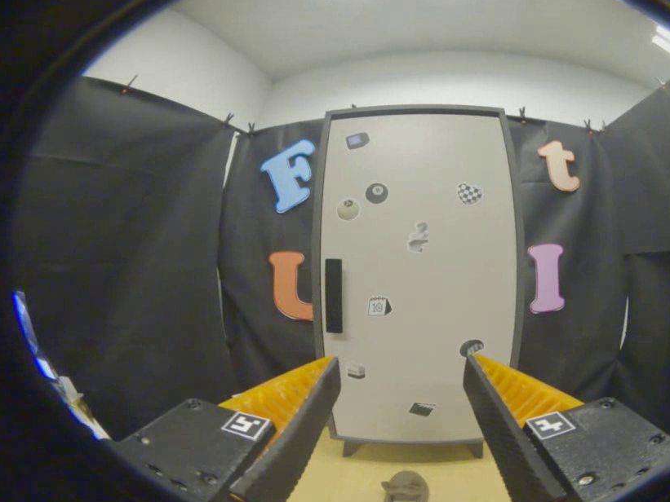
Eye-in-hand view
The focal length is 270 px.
Range to the spot at (314, 231) in mm?
499
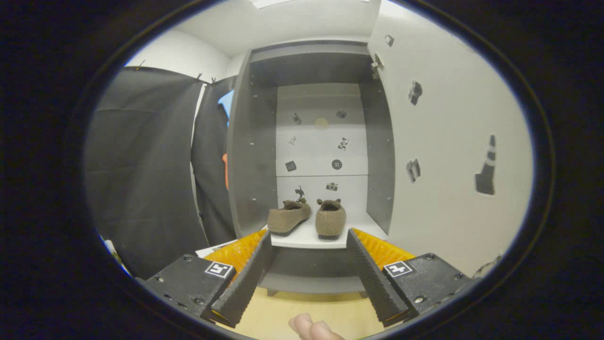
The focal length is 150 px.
Range to the spot at (424, 154) in mm?
169
